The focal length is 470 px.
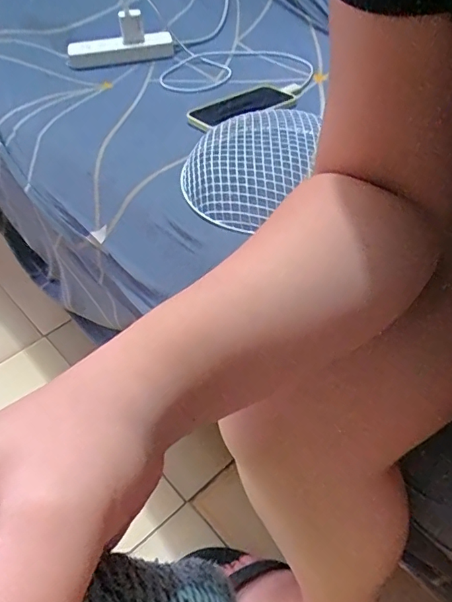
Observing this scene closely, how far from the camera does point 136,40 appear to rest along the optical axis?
2.739ft

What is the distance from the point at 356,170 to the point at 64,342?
81.0 cm

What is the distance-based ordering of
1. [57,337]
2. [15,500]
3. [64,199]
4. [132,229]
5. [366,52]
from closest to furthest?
[15,500]
[366,52]
[132,229]
[64,199]
[57,337]

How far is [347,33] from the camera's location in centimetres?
27.2

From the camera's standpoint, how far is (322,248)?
24.3cm

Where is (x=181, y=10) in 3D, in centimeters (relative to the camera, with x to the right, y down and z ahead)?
(-8.6, -55.9, 91.3)

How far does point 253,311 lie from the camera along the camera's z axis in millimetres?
202

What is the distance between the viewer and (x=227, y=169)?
18.77 inches

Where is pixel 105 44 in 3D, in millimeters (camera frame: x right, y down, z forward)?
(-212, -454, 839)

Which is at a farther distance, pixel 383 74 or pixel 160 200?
pixel 160 200

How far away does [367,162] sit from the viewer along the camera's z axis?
301 mm

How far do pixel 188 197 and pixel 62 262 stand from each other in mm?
309

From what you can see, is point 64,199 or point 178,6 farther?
point 178,6

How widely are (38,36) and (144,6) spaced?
210mm

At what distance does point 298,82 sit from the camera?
2.274 ft

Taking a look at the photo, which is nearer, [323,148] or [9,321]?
[323,148]

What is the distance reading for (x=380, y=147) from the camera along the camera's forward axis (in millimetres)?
298

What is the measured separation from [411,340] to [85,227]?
0.495 meters

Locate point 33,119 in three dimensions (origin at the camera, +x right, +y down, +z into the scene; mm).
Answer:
(-279, -264, 691)

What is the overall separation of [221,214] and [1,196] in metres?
0.527

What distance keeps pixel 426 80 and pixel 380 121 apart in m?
0.033

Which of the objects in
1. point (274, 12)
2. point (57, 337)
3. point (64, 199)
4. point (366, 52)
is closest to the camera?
point (366, 52)

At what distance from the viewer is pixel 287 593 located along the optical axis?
55.9 centimetres
